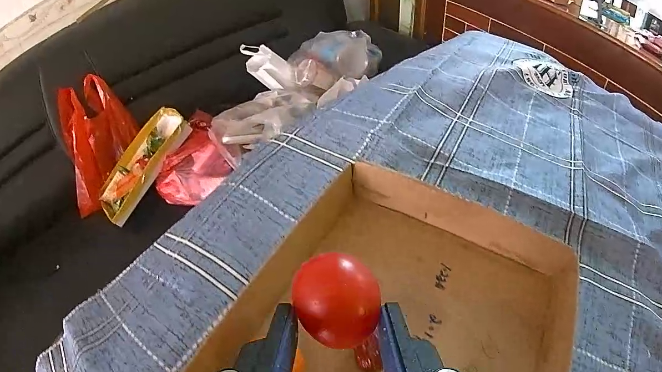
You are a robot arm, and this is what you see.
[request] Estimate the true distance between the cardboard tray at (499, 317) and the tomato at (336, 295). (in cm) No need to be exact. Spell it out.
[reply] eighteen centimetres
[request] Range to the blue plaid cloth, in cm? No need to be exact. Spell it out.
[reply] thirty-three centimetres
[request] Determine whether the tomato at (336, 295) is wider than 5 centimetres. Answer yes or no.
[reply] no
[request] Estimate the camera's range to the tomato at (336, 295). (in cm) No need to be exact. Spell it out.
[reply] eleven centimetres
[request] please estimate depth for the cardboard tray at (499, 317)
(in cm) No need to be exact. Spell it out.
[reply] twenty-three centimetres
